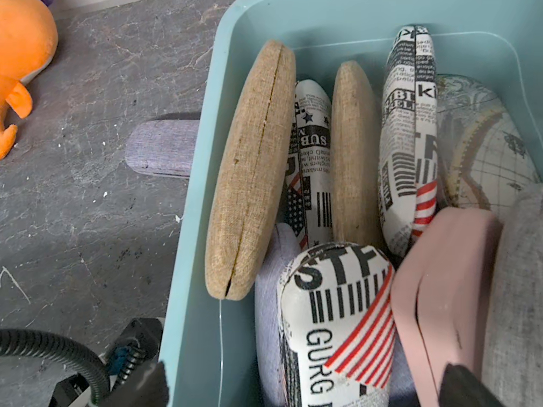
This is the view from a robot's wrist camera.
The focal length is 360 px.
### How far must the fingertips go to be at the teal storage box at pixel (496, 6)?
roughly 25.3 cm

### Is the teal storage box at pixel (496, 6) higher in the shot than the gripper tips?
yes

